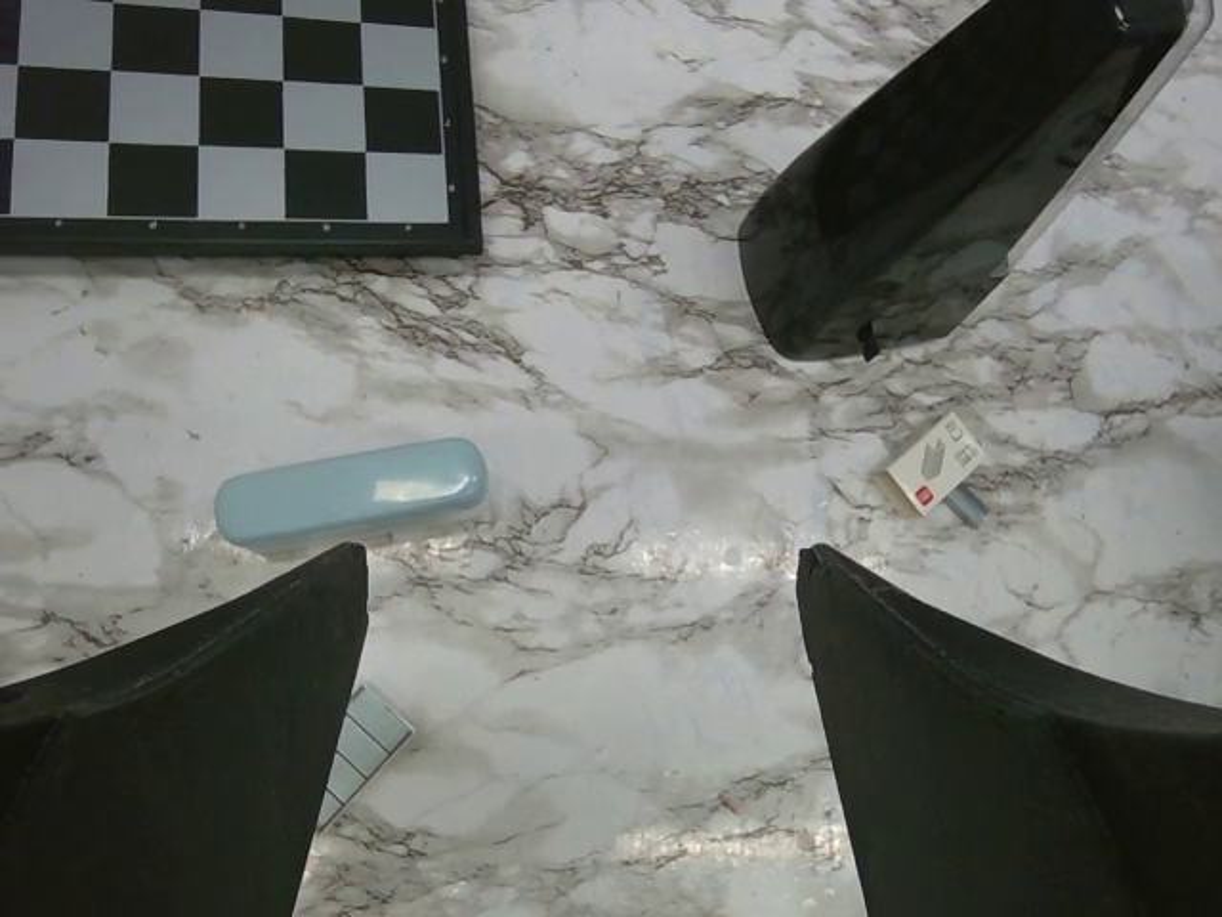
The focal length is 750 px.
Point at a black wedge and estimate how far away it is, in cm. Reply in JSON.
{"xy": [946, 172], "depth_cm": 27.5}
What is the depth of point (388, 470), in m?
0.29
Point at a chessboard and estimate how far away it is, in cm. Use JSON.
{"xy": [228, 117], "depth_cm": 33.6}
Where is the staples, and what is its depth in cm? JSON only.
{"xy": [371, 740], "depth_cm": 31.3}
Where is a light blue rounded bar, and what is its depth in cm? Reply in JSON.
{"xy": [354, 493], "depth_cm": 28.9}
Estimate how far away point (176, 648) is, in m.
0.09
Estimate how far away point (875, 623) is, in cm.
10.6
